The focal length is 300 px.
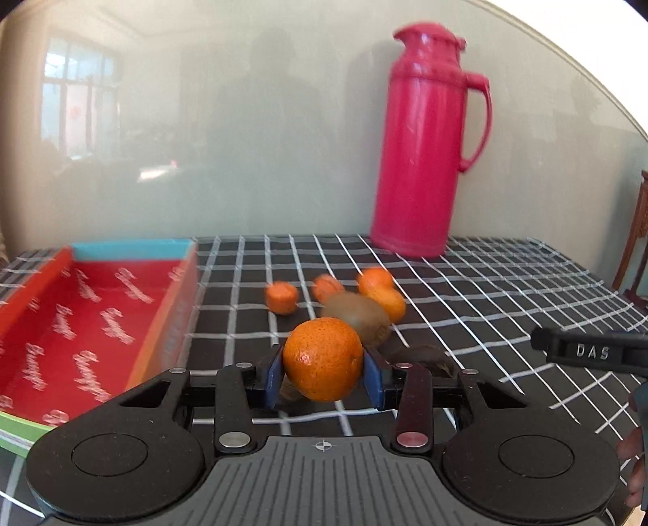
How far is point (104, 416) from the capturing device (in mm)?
58

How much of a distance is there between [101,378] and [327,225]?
43.2 centimetres

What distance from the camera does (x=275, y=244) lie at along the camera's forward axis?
0.452m

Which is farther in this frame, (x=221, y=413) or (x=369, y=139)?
(x=369, y=139)

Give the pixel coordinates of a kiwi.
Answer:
(357, 318)

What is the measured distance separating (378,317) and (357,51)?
446mm

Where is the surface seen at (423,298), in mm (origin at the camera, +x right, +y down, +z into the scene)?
(116, 22, 341)

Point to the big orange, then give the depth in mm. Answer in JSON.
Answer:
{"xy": [322, 357], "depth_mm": 117}

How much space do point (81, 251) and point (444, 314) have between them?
0.424 metres

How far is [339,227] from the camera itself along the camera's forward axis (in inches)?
21.19

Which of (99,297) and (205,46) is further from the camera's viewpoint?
(205,46)

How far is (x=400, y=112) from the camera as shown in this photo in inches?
15.12

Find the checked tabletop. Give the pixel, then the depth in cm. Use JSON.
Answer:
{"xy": [486, 291], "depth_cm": 36.8}

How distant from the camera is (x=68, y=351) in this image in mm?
193

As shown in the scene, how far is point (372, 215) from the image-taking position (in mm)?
539

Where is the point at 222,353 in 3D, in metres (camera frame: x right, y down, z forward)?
(-0.083, 0.061, 0.235)

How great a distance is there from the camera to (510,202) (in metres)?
0.586

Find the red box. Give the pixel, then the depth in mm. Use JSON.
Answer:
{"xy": [93, 323], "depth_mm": 234}

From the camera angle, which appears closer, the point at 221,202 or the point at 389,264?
the point at 389,264

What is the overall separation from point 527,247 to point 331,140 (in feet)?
1.592

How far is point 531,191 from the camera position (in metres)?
0.585
